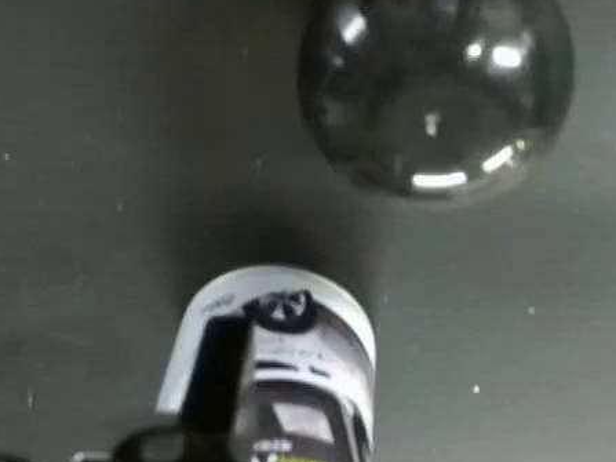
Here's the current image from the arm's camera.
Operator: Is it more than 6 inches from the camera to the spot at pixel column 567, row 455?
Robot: yes
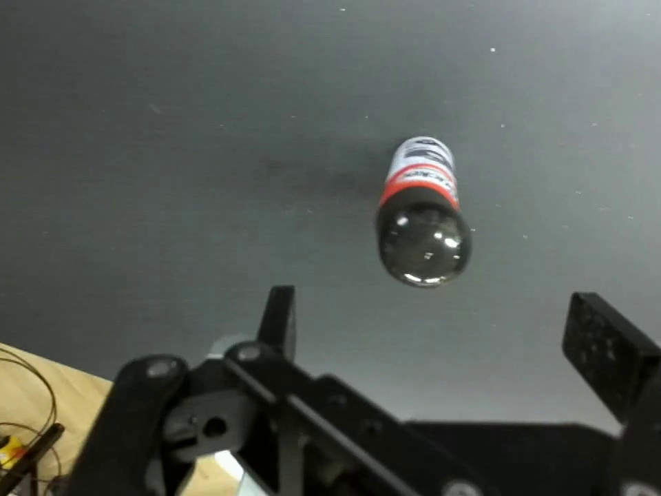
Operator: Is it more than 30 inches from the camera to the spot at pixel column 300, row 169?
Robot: no
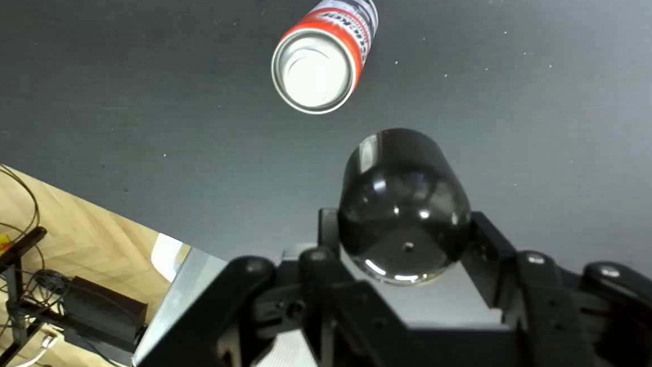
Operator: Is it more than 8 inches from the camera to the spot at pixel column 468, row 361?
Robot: no
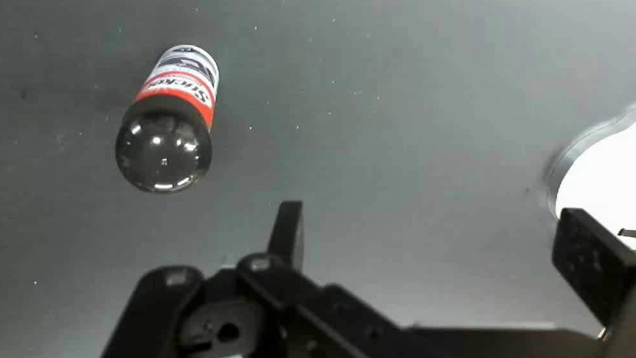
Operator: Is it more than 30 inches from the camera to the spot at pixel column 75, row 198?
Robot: no
